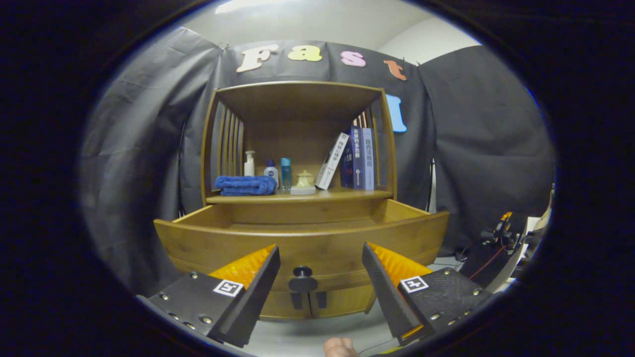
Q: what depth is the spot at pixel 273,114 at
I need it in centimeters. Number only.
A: 62.4
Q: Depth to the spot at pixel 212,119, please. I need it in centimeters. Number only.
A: 36.3
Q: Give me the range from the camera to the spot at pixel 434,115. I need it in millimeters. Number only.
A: 933
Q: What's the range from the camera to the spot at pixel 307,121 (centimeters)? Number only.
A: 74.6
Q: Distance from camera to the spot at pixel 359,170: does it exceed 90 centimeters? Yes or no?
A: no
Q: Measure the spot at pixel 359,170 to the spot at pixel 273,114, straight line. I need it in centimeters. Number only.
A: 45.5
